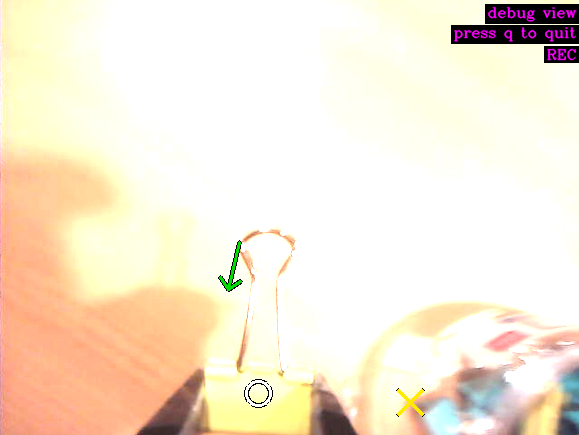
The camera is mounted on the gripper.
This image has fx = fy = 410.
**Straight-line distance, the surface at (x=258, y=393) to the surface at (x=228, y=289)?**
They're about 9.1 cm apart.

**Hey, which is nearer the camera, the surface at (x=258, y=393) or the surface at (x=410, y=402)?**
The surface at (x=258, y=393) is nearer the lens.

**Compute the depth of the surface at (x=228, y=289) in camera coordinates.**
Close to 18.1 cm.

